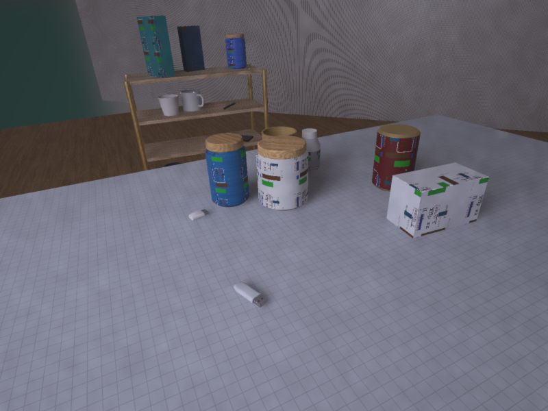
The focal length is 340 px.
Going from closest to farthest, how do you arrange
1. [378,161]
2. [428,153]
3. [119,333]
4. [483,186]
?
1. [119,333]
2. [483,186]
3. [378,161]
4. [428,153]

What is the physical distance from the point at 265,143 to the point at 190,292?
275 mm

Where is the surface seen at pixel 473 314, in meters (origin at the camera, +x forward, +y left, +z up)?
(0.375, -0.219, -0.120)

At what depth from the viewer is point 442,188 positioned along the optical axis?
48.0 centimetres

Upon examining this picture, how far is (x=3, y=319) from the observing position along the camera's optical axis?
0.394m

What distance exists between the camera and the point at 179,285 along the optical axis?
0.435m

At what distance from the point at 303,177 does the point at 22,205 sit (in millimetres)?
534

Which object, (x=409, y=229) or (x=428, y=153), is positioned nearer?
(x=409, y=229)

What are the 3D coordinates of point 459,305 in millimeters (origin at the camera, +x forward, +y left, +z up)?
(388, -211, -113)

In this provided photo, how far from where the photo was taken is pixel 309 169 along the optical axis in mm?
704

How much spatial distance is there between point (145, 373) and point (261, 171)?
1.121 feet

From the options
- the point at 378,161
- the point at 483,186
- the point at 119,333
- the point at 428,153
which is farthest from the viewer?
the point at 428,153

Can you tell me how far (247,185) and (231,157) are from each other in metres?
0.070

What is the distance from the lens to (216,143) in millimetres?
557

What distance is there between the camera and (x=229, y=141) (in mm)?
564

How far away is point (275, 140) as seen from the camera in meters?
0.587

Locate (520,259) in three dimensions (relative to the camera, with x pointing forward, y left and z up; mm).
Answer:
(454, -327, -72)

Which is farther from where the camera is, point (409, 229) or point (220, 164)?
point (220, 164)

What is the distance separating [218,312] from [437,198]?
0.337m

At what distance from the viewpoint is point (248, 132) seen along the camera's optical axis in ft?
5.793

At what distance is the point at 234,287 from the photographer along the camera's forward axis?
419mm

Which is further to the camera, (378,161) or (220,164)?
(378,161)

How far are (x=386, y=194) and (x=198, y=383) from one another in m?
0.459
